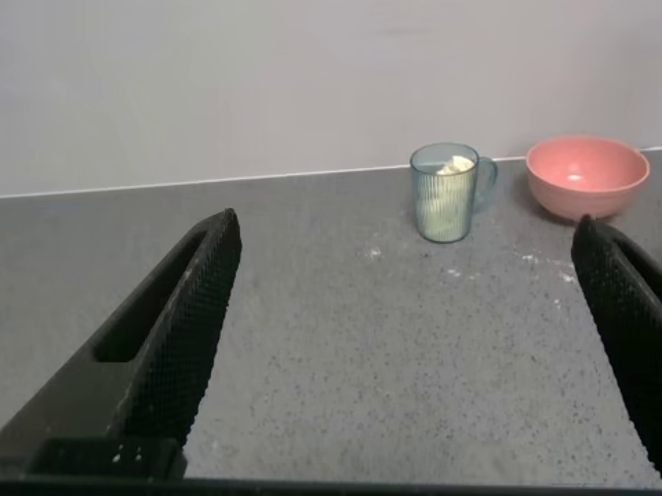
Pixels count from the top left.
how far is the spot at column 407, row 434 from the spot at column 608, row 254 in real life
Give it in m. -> 0.33 metres
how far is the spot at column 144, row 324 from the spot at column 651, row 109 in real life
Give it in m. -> 0.80 metres
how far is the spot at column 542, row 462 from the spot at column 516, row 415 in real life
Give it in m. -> 0.04 metres
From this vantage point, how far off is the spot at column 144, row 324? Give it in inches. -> 3 inches
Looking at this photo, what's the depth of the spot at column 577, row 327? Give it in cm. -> 44 centimetres
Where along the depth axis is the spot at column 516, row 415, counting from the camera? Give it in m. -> 0.38 metres
